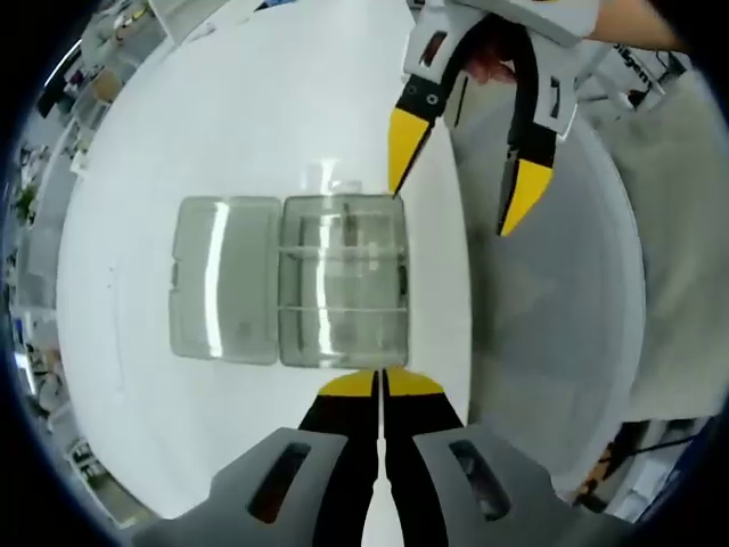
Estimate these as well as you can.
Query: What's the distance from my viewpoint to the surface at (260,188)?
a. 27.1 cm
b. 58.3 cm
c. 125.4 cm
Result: a
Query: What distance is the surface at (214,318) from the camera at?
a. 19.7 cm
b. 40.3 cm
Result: a
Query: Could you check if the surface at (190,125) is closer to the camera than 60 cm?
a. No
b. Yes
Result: b
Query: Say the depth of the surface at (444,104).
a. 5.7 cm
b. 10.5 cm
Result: b
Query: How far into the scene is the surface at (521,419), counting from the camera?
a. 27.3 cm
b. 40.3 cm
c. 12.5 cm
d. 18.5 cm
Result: d
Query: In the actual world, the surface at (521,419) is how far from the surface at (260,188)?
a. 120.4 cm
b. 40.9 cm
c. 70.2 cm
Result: b
